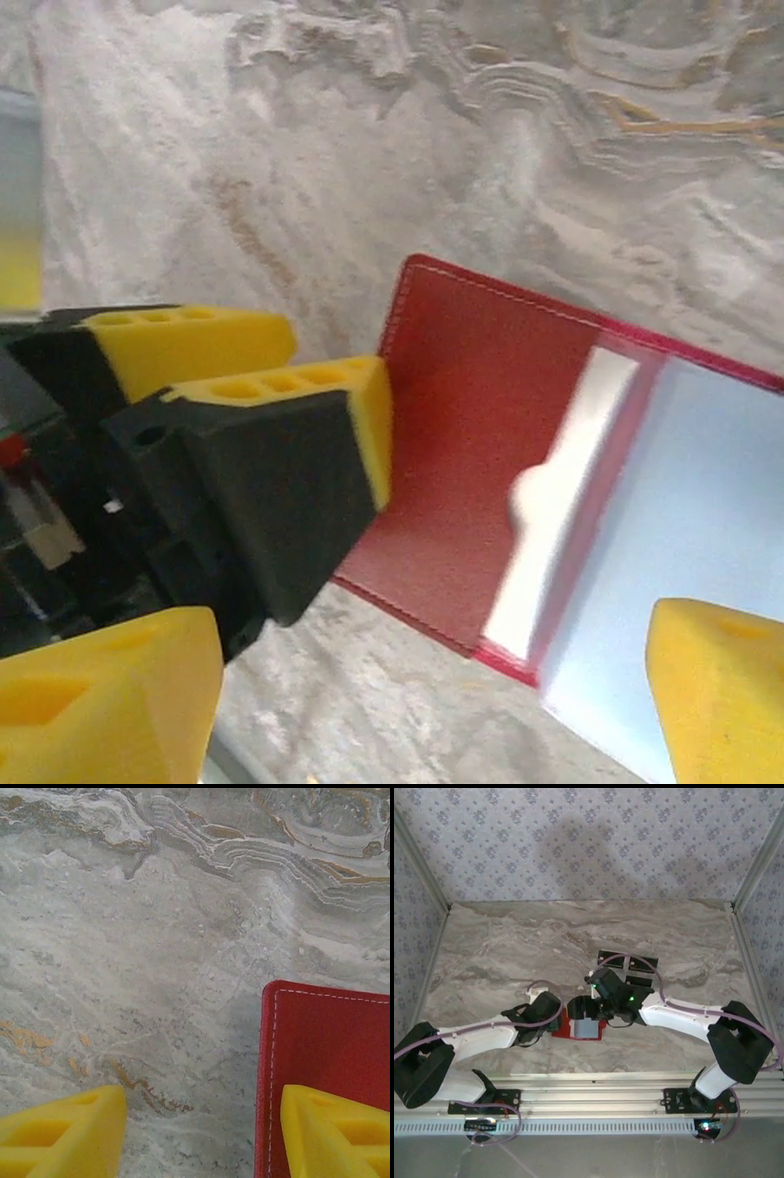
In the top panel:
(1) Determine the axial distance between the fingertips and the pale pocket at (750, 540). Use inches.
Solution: 2.0
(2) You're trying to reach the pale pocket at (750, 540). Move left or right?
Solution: right
